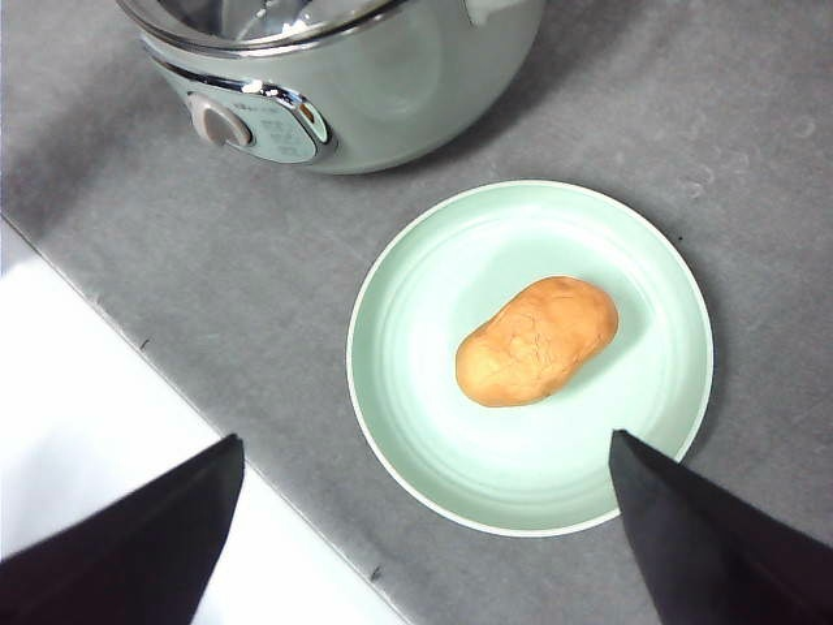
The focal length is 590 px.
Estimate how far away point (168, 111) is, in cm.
46.0
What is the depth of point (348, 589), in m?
0.337
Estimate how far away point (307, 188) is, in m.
0.415
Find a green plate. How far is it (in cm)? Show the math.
Location: (510, 472)
Edges: (391, 474), (663, 238)
Size in the image = sqrt((663 - 391)^2 + (474 - 238)^2) = 360 px
Actual size ≈ 20.0 cm
Depth = focal length * actual size / size in the image = 590 * 20.0 / 360 = 32.8 cm
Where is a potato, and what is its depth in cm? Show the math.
Location: (560, 322)
Edges: (471, 397), (600, 289)
Size in the image = sqrt((600 - 471)^2 + (397 - 289)^2) = 168 px
Actual size ≈ 8.7 cm
Depth = focal length * actual size / size in the image = 590 * 8.7 / 168 = 30.6 cm
